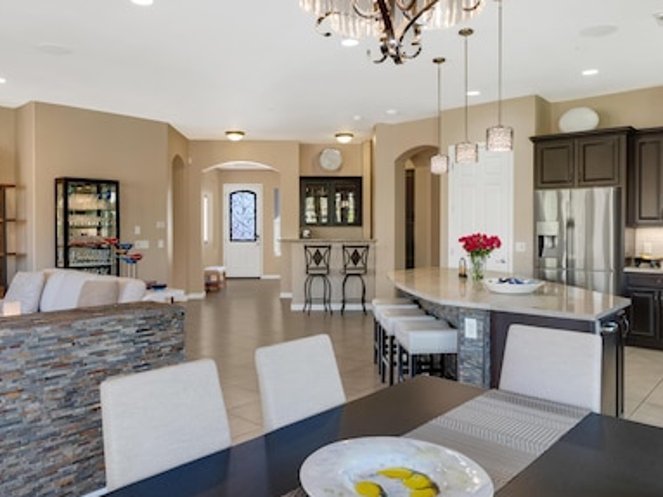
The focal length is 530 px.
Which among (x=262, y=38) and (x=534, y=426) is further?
(x=262, y=38)

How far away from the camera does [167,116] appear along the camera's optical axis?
7592mm

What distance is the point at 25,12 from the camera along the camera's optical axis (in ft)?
12.6

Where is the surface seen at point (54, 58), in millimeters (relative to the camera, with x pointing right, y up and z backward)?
(-2590, 1786, -4878)

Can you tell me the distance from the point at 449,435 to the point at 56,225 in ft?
21.6

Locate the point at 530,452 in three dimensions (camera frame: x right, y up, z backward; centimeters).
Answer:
(56, -57, -150)

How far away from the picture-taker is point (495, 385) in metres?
3.51

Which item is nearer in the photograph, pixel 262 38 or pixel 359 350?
pixel 262 38

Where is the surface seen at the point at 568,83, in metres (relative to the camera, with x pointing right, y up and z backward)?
(2.62, 1.82, -5.74)

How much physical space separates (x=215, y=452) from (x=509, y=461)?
0.82m

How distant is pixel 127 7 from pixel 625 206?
5257 millimetres

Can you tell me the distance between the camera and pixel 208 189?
1245cm

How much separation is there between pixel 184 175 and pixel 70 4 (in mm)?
6090

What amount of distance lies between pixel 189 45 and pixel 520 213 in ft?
14.1

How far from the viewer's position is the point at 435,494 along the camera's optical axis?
125cm

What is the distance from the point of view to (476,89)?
5.98 m

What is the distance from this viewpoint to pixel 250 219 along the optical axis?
13.0m

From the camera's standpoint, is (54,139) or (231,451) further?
(54,139)

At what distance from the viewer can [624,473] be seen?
54.0 inches

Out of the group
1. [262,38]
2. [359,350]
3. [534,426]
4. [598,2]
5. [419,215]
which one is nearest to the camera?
[534,426]

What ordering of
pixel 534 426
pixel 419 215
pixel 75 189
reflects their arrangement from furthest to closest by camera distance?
pixel 419 215 > pixel 75 189 > pixel 534 426

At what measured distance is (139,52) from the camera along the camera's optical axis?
4.73m

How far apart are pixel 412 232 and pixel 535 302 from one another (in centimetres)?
686
